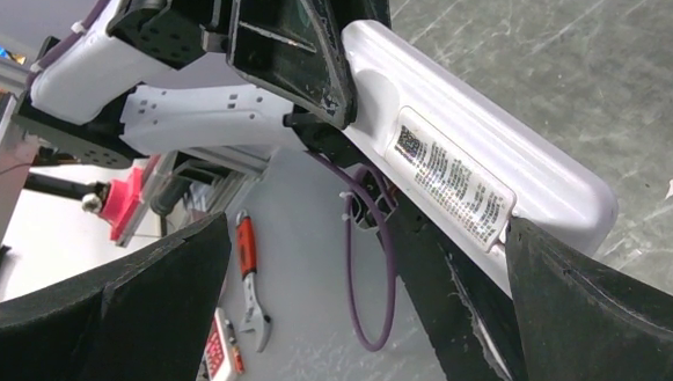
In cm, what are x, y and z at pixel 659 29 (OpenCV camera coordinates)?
(25.0, -12.4, 36.0)

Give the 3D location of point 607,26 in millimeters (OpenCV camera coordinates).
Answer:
(230, -139, 398)

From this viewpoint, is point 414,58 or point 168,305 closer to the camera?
point 168,305

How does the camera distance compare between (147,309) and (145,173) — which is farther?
(145,173)

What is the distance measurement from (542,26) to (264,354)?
0.518m

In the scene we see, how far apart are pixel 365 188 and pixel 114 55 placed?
312mm

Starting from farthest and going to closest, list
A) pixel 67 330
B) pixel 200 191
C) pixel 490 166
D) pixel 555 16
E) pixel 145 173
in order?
pixel 145 173, pixel 200 191, pixel 555 16, pixel 490 166, pixel 67 330

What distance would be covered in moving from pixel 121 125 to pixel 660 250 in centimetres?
49.6

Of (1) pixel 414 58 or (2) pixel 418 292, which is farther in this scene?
(2) pixel 418 292

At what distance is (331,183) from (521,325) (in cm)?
54.9

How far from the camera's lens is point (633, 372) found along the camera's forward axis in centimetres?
7.0

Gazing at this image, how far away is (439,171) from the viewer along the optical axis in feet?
0.545

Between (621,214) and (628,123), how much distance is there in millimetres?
72

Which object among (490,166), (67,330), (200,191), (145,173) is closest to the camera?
(67,330)

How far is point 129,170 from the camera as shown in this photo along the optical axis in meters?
1.437

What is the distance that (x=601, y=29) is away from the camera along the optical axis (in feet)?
1.322

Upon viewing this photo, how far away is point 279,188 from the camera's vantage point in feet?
2.606

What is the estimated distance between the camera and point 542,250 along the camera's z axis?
11.0 cm

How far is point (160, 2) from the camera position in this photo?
330 millimetres

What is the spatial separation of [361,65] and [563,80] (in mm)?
299

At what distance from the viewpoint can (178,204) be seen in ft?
3.874

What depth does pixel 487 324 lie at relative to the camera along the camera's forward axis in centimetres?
41.1

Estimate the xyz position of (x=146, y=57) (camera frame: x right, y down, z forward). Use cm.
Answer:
(-14.0, -9.9, 38.2)
